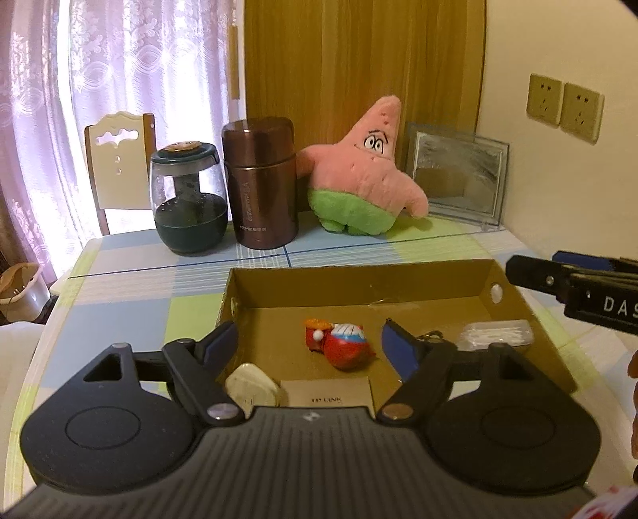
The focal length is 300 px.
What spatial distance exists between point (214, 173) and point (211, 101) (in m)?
0.93

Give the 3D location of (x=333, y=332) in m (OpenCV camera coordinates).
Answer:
(0.023, 0.076, 0.281)

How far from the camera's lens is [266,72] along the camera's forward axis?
0.42m

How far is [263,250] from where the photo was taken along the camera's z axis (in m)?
0.47

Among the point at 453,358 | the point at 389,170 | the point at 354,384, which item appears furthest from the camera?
the point at 389,170

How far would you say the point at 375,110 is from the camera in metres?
0.45

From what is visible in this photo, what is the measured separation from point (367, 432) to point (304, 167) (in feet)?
1.51

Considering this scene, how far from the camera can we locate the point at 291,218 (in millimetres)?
471

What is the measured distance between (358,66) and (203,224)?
1.228ft

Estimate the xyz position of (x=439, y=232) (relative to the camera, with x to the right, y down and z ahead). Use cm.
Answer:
(23.9, -4.0, 51.4)

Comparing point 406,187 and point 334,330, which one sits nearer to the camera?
point 334,330

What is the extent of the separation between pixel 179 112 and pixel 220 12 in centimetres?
48.8

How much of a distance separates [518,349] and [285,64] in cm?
51.5

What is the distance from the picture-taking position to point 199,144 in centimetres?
39.9

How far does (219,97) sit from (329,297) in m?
1.14

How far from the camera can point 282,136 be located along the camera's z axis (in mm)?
401

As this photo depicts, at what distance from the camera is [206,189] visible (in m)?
0.43

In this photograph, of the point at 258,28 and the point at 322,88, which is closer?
the point at 258,28

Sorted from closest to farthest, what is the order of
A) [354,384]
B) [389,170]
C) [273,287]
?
[354,384], [273,287], [389,170]

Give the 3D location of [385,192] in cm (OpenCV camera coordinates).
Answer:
(11.5, -9.3, 43.9)

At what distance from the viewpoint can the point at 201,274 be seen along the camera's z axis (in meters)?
0.42

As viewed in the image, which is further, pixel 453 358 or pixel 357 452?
pixel 453 358

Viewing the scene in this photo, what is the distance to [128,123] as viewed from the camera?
0.85 meters
